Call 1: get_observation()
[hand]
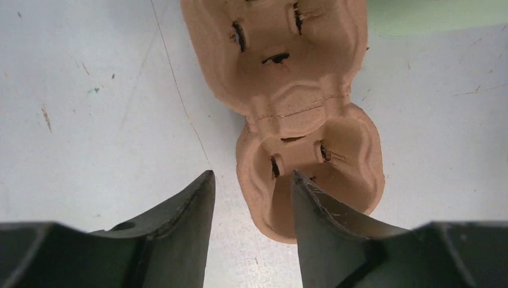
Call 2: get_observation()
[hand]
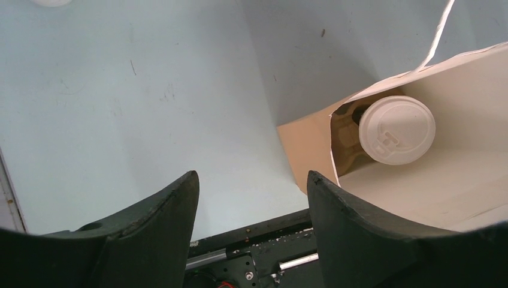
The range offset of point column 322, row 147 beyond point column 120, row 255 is 16 cm.
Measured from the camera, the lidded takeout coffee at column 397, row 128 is 33 cm away.
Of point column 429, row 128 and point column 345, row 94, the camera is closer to point column 429, row 128.
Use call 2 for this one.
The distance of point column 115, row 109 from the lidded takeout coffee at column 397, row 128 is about 43 cm.
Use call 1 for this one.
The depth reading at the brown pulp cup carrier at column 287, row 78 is 17 cm.
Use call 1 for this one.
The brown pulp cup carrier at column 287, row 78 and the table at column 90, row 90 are 17 cm apart.
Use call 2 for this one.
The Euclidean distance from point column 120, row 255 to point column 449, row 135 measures 41 cm.
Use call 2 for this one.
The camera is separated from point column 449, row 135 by 34 cm.
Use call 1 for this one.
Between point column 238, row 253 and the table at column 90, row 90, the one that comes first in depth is the table at column 90, row 90.
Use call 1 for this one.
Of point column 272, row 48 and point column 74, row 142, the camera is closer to point column 272, row 48.
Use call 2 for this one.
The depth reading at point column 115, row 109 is 43 cm.
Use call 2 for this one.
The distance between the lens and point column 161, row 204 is 9 cm.
